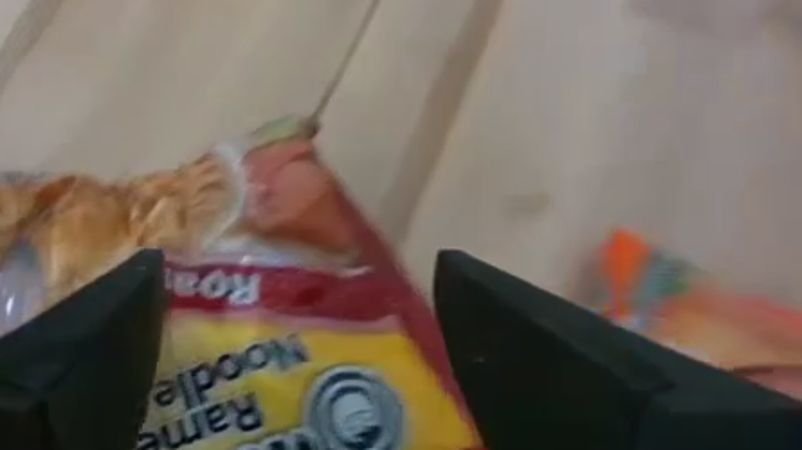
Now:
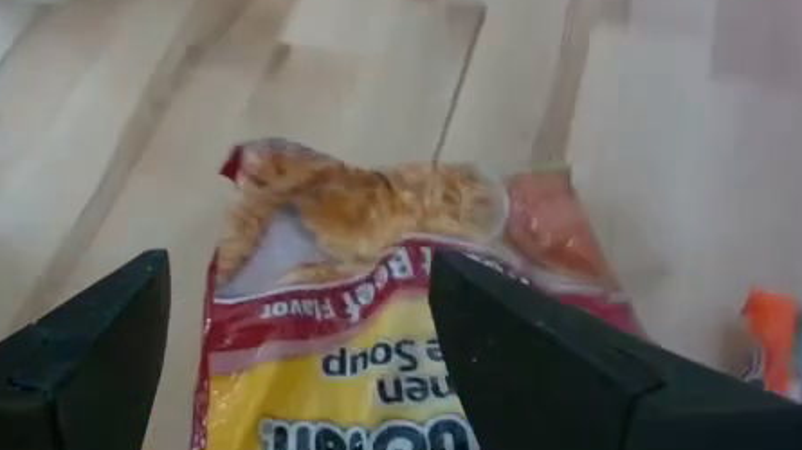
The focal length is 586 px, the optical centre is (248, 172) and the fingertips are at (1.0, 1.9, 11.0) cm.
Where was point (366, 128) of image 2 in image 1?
[273, 36]
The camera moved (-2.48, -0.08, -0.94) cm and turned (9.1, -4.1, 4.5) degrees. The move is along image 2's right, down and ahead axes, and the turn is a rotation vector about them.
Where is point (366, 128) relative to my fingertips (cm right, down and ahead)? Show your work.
Same point in image 1: (273, 36)
Lens distortion: small
With the camera's turn undone = (273, 36) rotated by (-9.1, 4.1, -4.5) degrees = (307, 128)
Disparity in x = 307 − 366 = -59 px
Pixels from centre = 307 − 248 = 59 px
Depth = (focal length × move right − pixels from centre × move ahead) / disparity = (586 × (-2.48) − 59 × (-0.94)) / (-59) = (-1453.28 − (-55.46)) / (-59) = -1397.82 / (-59) = 23.7 cm
Right of the camera = (x − centre x) × depth / focal length = (366 − 248) × 23.7 / 586 = 4.8 cm
Down from the camera = (y − centre y) × depth / focal length = (128 − 172) × 23.7 / 586 = -1.8 cm
From the fingertips = (right, down, depth) − fingertips = (4.8, -1.8, 23.7) − (1.0, 1.9, 11.0) = (3.8, -3.7, 12.7) cm
If I closed now, would that point be between the fingertips? no
